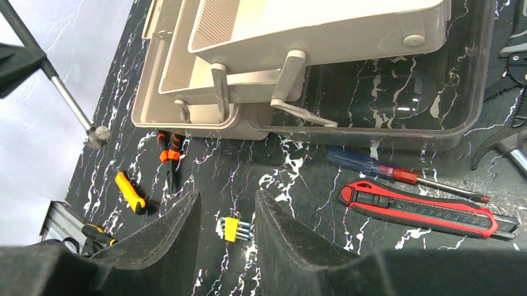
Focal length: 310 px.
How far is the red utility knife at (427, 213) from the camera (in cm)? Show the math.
Real span ≈ 3.1 cm
Endpoints: (425, 227), (431, 198)
Span in pixels = sqrt((431 - 425)^2 + (227 - 198)^2) = 30 px
Distance = focal length * real span / span in pixels = 310 * 3.1 / 30 = 32.0 cm
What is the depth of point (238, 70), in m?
0.250
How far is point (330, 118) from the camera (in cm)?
40.7
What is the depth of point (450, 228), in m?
0.293
